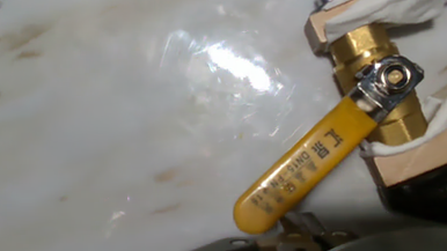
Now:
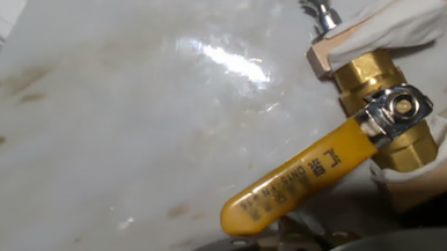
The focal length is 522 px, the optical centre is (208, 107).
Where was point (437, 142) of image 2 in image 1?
[427, 119]
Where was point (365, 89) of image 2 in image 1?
[358, 62]
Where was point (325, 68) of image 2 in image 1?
[322, 40]
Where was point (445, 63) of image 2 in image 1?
[441, 45]
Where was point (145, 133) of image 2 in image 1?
[138, 97]
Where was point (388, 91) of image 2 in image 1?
[379, 64]
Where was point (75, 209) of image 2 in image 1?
[64, 168]
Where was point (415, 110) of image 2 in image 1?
[406, 79]
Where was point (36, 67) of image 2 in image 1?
[35, 25]
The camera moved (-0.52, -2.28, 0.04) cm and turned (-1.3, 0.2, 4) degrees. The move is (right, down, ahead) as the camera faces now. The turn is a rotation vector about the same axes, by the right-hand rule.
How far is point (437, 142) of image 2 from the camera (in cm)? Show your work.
In image 1: (427, 119)
Lens distortion: small
Corrected for the turn = (427, 119) rotated by (1.3, -0.2, -4) degrees = (425, 92)
Parallax in y = 92 - 142 = -50 px
Pixels from centre = 92 - 107 = -15 px
Depth = (focal length * move down - pixels from centre * move ahead) / parallax = (522 * (-2.28) - (-15) * 0.04) / (-50) = (-1190.16 - (-0.6)) / (-50) = -1189.56 / (-50) = 23.8 cm
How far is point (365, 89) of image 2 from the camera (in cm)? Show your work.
In image 1: (358, 62)
Lens distortion: small
Corrected for the turn = (358, 62) rotated by (1.3, -0.2, -4) degrees = (352, 40)
Parallax in y = 40 - 89 = -49 px
Pixels from centre = 40 - 107 = -67 px
Depth = (focal length * move down - pixels from centre * move ahead) / parallax = (522 * (-2.28) - (-67) * 0.04) / (-49) = (-1190.16 - (-2.68)) / (-49) = -1187.48 / (-49) = 24.2 cm
